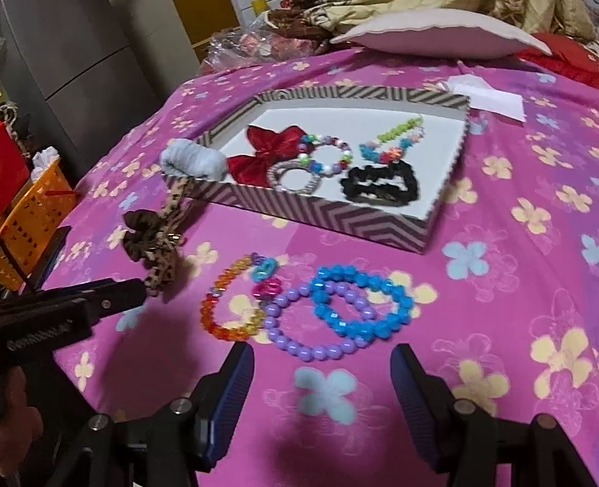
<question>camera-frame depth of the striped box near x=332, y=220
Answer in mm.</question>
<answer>~227 millimeters.</answer>
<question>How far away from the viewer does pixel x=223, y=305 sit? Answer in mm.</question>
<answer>~224 millimeters.</answer>
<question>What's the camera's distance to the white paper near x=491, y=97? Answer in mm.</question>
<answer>~304 millimeters.</answer>
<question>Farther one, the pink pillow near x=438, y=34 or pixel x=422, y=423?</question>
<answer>The pink pillow near x=438, y=34.</answer>
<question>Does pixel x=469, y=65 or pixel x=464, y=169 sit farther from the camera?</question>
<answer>Pixel x=469, y=65.</answer>
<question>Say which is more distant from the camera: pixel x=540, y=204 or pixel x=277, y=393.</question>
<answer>Pixel x=540, y=204.</answer>
